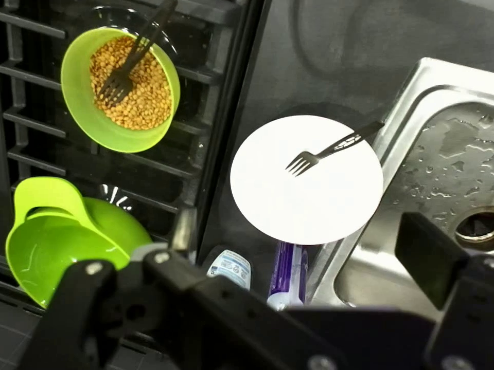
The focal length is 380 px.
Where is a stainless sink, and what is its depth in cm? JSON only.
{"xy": [472, 79], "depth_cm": 41.5}
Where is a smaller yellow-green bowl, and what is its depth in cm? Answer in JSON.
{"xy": [78, 92], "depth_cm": 39.0}
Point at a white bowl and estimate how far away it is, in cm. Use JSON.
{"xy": [281, 205], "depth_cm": 50.9}
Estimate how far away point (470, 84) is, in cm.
41.8
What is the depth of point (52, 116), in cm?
52.6
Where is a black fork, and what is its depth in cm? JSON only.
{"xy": [335, 146], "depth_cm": 43.0}
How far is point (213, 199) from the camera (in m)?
0.583
